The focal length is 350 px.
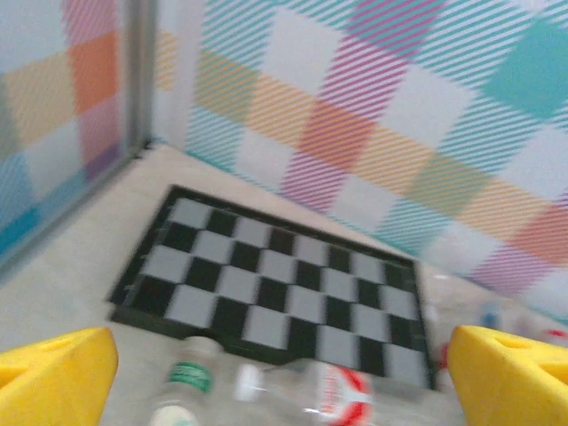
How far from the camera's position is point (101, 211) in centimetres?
44.4

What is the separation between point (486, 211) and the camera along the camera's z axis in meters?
0.506

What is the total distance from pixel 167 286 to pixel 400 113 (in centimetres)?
35.6

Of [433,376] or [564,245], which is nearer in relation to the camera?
[433,376]

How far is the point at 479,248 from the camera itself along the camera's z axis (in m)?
0.548

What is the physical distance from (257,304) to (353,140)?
26.9cm

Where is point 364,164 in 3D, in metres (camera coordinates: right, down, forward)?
(0.126, -0.073, 0.516)

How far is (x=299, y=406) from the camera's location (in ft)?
0.971

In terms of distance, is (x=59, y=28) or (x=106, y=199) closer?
(x=59, y=28)

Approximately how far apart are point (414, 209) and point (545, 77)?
22.8 cm

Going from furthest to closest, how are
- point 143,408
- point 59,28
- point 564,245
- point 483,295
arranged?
point 483,295, point 564,245, point 59,28, point 143,408

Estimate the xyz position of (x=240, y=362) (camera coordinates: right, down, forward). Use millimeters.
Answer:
(-41, 157, 368)

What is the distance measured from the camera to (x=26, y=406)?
6.2cm

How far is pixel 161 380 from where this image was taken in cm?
33.3

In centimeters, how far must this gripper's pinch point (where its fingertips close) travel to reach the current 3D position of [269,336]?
27.5

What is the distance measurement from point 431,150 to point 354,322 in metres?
0.255

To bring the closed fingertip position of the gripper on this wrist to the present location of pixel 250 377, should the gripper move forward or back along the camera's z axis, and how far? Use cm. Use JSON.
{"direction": "forward", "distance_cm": 22.3}

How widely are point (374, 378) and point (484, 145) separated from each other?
32.2 centimetres

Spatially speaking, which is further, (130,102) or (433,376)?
(130,102)

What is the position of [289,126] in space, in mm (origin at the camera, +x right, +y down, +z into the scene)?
(16, -128, 511)

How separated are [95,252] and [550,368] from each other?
1.403ft

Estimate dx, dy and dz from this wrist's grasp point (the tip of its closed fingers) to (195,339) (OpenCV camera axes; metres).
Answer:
(-0.081, 0.086, 0.242)

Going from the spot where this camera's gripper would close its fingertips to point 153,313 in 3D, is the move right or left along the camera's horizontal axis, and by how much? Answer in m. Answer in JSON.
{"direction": "left", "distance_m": 0.121}

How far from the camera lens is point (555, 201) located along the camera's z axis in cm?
46.7

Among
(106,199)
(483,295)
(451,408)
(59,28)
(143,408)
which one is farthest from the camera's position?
(483,295)

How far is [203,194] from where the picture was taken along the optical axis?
1.509 ft

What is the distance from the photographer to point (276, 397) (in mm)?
303
